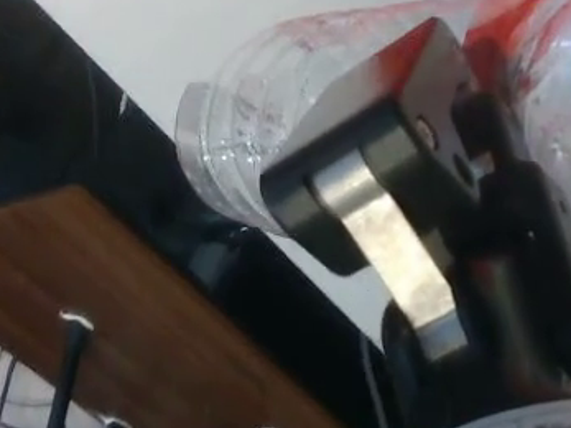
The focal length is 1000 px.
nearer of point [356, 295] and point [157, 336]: point [356, 295]
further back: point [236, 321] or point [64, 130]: point [64, 130]
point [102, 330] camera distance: 1124mm
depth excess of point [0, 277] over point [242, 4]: 512mm
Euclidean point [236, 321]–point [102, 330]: 187mm
